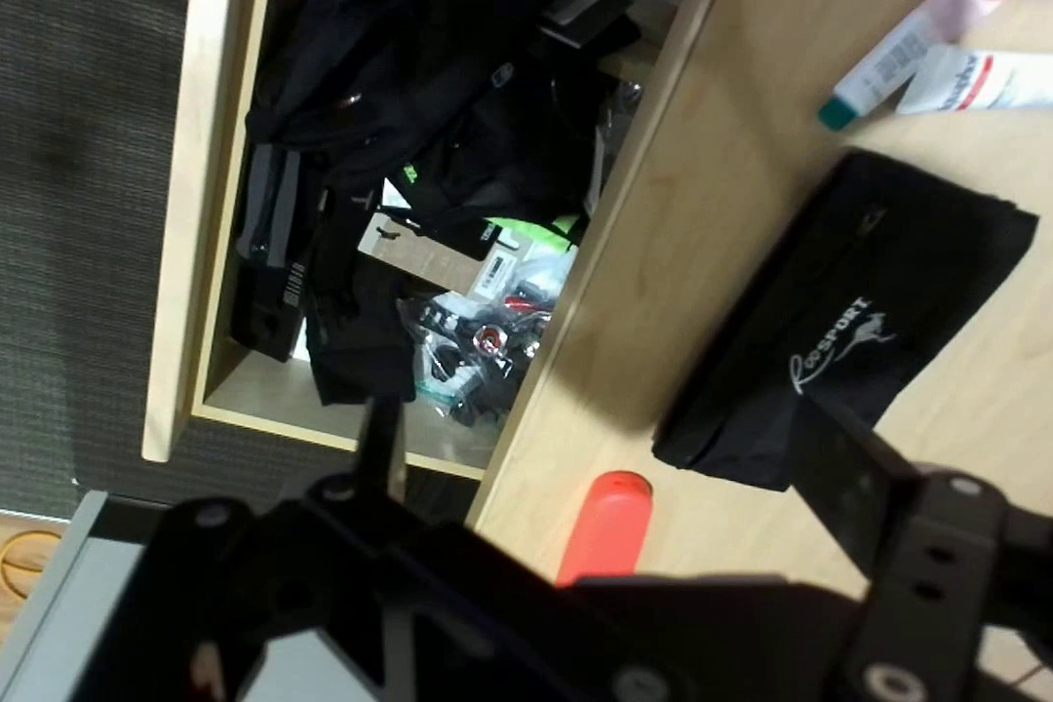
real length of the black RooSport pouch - 0.164 meters
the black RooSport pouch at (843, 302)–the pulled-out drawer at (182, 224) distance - 0.347 meters
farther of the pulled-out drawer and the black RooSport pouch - the pulled-out drawer
